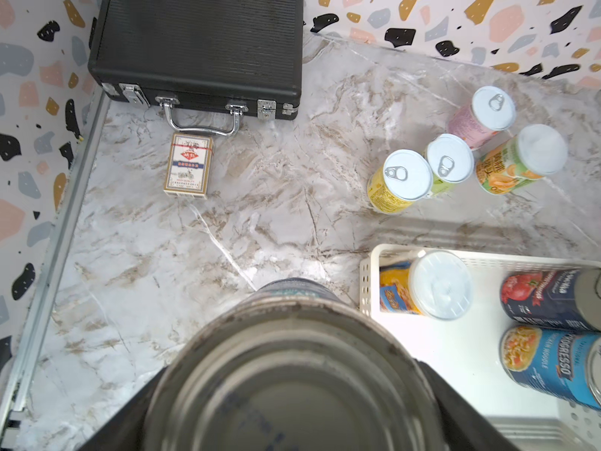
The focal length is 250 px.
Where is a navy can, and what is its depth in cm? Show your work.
Pixel: (582, 298)
Endpoints: (564, 328), (569, 269)
Size in the image = √((569 − 564)² + (328 − 269)²) = 59 px
Physical size ≈ 7.2 cm
Depth = focal length × physical size / size in the image = 250 × 7.2 / 59 = 30.5 cm
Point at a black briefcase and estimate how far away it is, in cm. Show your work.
Pixel: (206, 55)
Endpoints: (88, 67), (301, 67)
Size in the image = 301 − 88 = 213 px
Physical size ≈ 29.2 cm
Depth = focal length × physical size / size in the image = 250 × 29.2 / 213 = 34.3 cm
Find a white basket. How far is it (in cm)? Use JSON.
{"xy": [544, 423], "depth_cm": 37.5}
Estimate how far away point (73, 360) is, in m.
0.328
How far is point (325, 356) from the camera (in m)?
0.068
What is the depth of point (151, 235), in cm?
36.8
